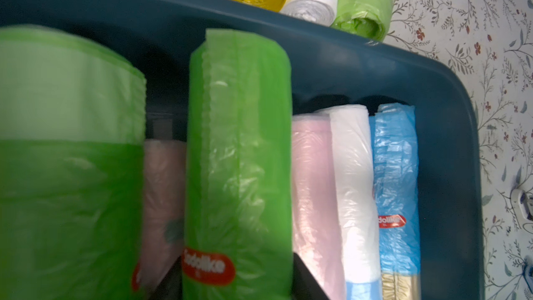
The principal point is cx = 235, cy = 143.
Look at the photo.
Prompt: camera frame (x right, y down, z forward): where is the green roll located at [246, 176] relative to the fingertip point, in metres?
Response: [0.003, -0.041, -0.031]

